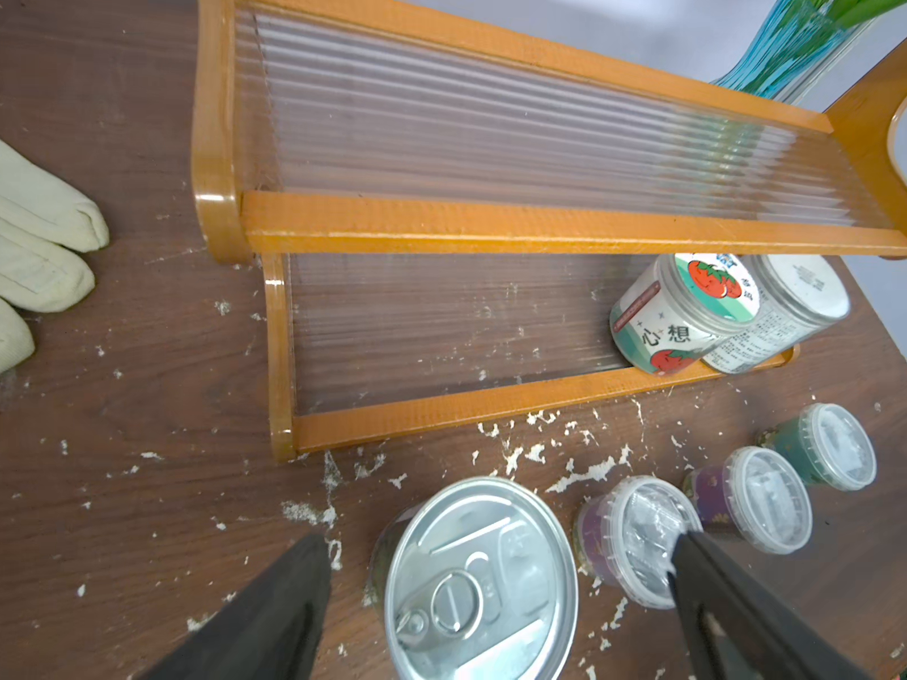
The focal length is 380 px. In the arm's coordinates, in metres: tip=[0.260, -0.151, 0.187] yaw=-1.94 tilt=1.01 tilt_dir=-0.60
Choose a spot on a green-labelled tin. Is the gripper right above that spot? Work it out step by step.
Green-labelled tin: at (479, 582)
Where the gripper would land: (444, 554)
Offset right in the picture: about 0.014 m
Offset up in the picture: about -0.009 m
Picture right, in the arm's axes = (cos(yaw), sin(yaw)) = (cos(-1.94), sin(-1.94)) = (-0.361, -0.933)
Picture up, in the arm's axes = (-sin(yaw), cos(yaw)) = (0.933, -0.361)
Move = offset right * picture right + offset up * picture up = 0.014 * (-0.361, -0.933) + (-0.009) * (0.933, -0.361) = (-0.013, -0.010) m
New position = tip + move = (0.260, -0.151) + (-0.013, -0.010) = (0.247, -0.161) m
Length of the move = sqrt((-0.013)^2 + (-0.010)^2) = 0.016 m
Lined up (within 0.02 m)? 0.016 < 0.02, so yes
